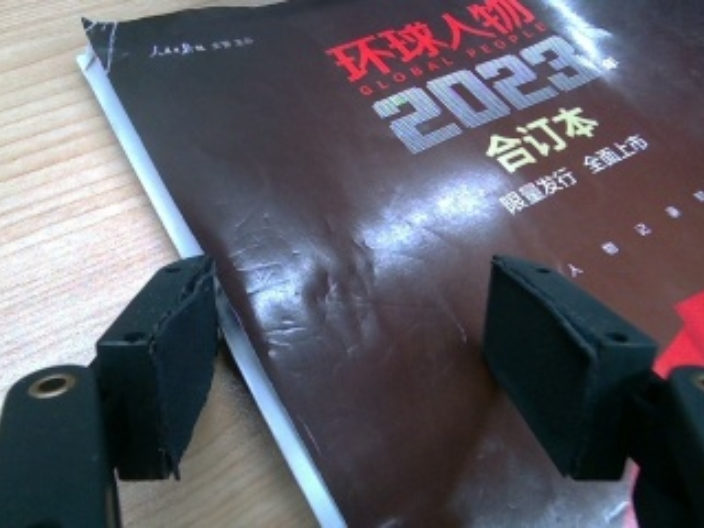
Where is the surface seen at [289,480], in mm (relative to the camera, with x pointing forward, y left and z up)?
(95, 13, -44)

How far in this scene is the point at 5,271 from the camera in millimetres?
106

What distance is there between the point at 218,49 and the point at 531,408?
12.3cm

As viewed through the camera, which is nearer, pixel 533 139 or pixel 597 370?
pixel 597 370

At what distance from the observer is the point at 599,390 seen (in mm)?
66

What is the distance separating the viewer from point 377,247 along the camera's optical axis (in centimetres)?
10.7

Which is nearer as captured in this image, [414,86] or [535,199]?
[535,199]

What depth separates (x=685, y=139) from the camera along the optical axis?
155mm

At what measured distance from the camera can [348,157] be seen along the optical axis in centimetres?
11.9

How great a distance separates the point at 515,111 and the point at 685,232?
0.056m

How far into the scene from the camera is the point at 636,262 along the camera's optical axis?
0.399 feet

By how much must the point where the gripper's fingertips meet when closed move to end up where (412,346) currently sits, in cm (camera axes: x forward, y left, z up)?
(-1.9, -1.2, -1.0)

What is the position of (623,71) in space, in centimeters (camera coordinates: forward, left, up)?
(16.6, -8.9, 6.4)

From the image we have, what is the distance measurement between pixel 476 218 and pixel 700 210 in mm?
69

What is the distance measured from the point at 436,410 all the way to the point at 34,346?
0.087 m

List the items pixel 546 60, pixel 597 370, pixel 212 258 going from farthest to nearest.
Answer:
pixel 546 60 → pixel 212 258 → pixel 597 370

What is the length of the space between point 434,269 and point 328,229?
0.025m

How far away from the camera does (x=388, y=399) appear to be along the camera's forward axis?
89mm

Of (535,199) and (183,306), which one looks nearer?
(183,306)

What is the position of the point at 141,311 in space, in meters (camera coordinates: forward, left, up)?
(0.069, 0.031, -0.007)

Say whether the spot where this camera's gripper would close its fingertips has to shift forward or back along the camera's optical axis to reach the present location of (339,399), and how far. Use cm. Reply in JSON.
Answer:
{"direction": "back", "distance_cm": 2.6}

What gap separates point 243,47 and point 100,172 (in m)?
0.056

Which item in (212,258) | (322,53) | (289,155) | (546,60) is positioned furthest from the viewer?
(546,60)

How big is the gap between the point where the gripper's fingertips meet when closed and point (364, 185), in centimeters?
2.5

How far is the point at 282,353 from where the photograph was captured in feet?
0.291

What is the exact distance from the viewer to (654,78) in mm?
167

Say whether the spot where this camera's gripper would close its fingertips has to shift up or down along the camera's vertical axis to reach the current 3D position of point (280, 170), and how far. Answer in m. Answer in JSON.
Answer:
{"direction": "up", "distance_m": 0.029}
